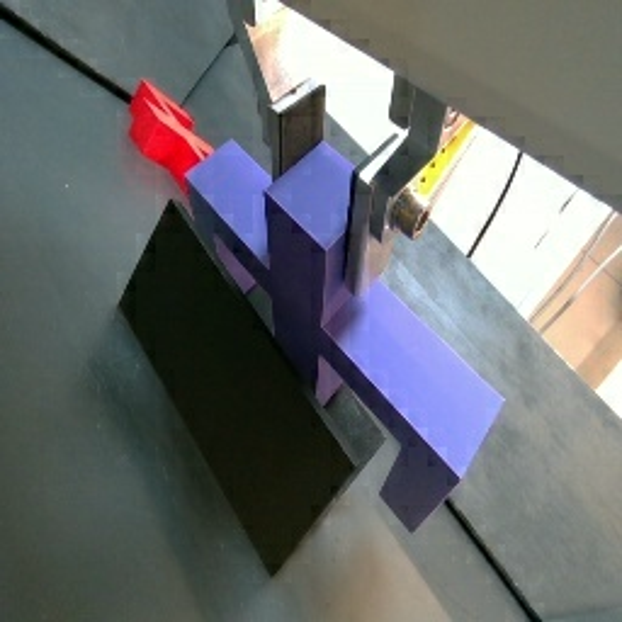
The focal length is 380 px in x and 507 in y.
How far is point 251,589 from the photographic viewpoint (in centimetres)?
13.5

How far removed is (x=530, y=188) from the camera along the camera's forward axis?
1.84m

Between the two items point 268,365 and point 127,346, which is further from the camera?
point 127,346

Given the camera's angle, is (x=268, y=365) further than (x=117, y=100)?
No

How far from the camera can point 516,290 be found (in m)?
1.91

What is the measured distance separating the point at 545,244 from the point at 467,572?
192.8cm

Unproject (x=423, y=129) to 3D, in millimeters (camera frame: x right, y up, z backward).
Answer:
(32, 36, -99)

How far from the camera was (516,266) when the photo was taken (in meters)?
1.90

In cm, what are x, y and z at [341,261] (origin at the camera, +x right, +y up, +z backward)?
(1.3, 1.4, -13.4)

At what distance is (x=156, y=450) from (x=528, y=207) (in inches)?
82.87

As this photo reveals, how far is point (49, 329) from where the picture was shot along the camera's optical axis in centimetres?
14.5

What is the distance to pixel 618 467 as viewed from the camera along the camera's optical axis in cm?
36.7

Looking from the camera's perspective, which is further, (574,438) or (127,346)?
(574,438)

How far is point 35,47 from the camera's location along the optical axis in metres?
0.33

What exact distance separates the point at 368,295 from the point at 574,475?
0.33 m

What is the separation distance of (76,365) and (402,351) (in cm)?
12.4

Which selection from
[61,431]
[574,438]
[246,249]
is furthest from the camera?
[574,438]

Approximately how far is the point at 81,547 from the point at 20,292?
0.275 ft

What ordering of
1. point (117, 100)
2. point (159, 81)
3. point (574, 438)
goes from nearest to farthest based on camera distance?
point (574, 438), point (117, 100), point (159, 81)

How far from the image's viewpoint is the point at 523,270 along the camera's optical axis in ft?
6.20

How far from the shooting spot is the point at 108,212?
236mm

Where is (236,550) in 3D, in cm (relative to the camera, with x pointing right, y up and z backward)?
(-2.5, -6.7, -14.2)

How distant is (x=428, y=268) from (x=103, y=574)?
0.40 metres
